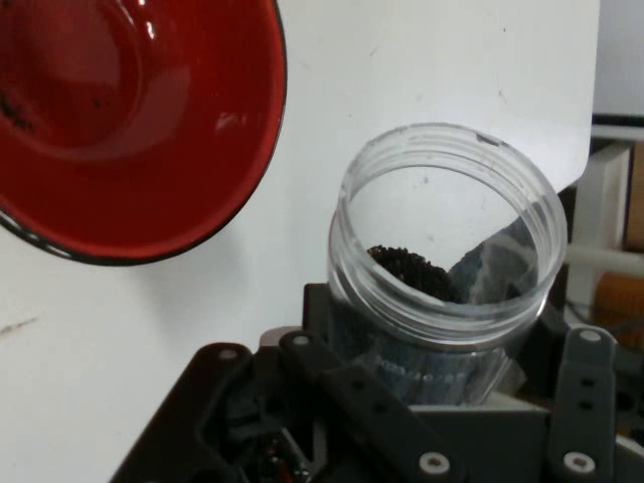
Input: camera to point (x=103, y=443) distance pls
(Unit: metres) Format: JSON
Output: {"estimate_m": 0.322}
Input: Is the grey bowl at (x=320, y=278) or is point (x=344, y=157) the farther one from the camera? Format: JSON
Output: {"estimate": null}
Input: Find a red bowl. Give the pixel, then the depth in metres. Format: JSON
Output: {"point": [122, 121], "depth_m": 0.291}
